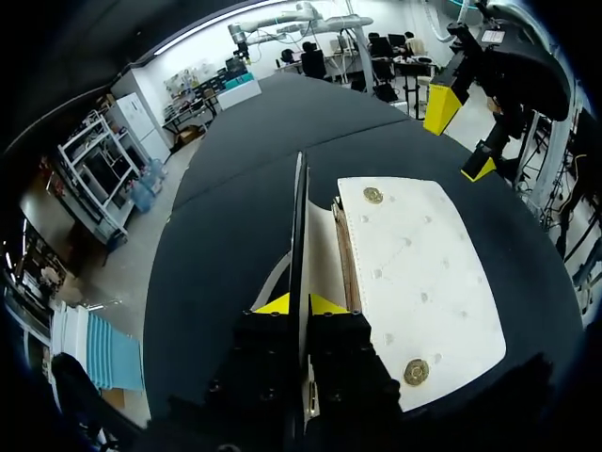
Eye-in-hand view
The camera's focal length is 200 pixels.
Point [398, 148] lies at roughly 34 centimetres from the camera.
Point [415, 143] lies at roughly 34 centimetres from the camera.
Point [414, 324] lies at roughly 10 centimetres from the camera.
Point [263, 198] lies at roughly 35 centimetres from the camera.
